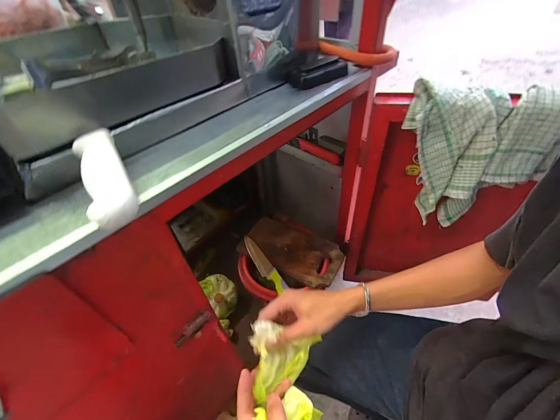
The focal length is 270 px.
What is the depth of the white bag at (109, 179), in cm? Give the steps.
Edges: (82, 135), (121, 227)
Physical size ~ 9.1 cm
Apparent size = sqrt((121 - 82)**2 + (227 - 135)**2) = 100 px
Distance from the camera = focal length * physical size / apparent size = 270 * 9.1 / 100 = 24.6 cm
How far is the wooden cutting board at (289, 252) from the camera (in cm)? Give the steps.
Edges: (247, 233), (337, 274)
Physical size ~ 27.5 cm
Apparent size = sqrt((337 - 247)**2 + (274 - 233)**2) = 99 px
Distance from the camera = focal length * physical size / apparent size = 270 * 27.5 / 99 = 75.0 cm
